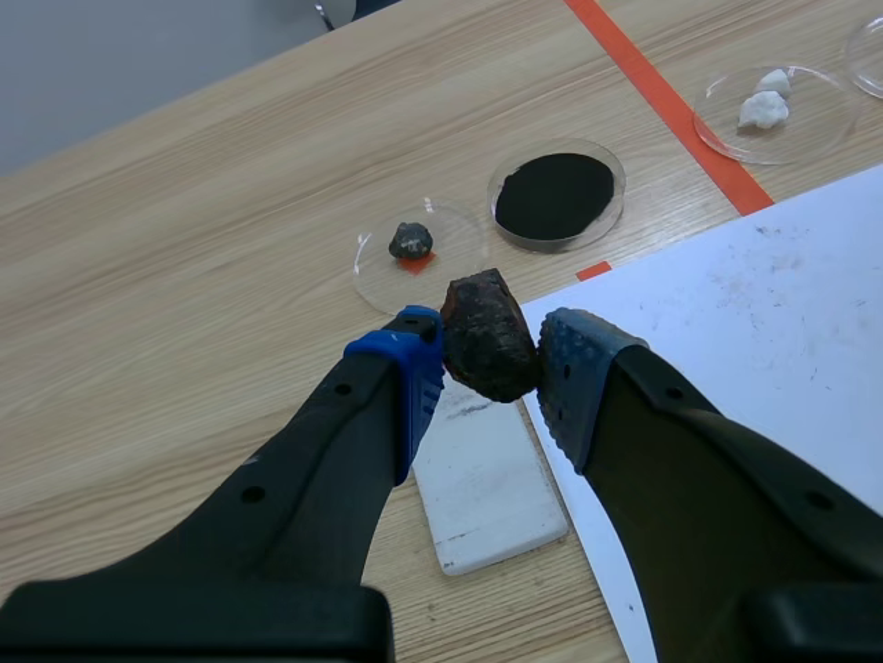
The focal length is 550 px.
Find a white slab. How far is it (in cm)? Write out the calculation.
Position in the image: (486, 492)
Edge pixels: (447, 385), (509, 556)
Span in the image = sqrt((509 - 447)^2 + (556 - 385)^2) = 182 px
Real span: about 9.3 cm
Distance = focal length * real span / span in the image = 550 * 9.3 / 182 = 28.1 cm
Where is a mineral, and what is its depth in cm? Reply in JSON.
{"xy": [489, 337], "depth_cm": 14.0}
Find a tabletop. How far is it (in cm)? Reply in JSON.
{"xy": [167, 275], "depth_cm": 42.3}
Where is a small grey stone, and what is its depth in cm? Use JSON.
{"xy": [410, 239], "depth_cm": 35.0}
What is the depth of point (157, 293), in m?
0.41
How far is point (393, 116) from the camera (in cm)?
44.5
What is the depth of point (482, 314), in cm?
14.4
